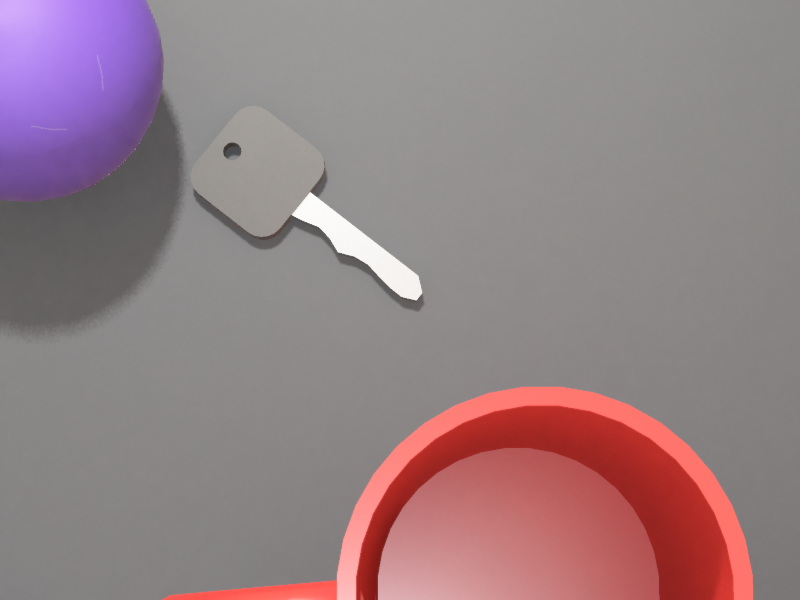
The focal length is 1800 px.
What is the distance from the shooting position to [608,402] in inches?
11.29

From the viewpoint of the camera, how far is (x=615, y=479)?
369mm

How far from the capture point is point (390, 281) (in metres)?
0.391

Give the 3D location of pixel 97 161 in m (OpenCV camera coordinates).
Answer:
(-0.061, -0.028, 0.364)

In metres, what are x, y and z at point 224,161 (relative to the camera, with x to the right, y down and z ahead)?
(-0.038, -0.030, 0.395)

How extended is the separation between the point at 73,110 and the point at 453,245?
90 millimetres

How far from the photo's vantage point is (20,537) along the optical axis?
0.388 metres

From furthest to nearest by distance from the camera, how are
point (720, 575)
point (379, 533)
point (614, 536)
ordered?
point (614, 536) → point (379, 533) → point (720, 575)

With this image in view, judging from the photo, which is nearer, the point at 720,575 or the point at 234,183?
the point at 720,575

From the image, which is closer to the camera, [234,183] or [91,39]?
[91,39]

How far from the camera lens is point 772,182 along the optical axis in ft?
1.298

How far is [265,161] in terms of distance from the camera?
39.5cm

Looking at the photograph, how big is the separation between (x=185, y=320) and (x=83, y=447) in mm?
35

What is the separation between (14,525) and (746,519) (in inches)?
6.17

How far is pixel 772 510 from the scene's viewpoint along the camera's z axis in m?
0.385

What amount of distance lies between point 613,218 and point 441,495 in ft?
0.234

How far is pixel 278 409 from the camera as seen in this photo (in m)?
0.391

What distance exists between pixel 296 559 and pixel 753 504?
98 millimetres

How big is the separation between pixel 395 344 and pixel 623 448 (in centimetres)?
8.6

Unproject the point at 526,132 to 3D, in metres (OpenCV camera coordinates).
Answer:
(0.028, -0.037, 0.398)

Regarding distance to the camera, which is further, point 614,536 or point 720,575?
point 614,536

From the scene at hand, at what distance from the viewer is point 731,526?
28.3 centimetres

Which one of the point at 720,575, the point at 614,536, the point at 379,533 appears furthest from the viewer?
the point at 614,536
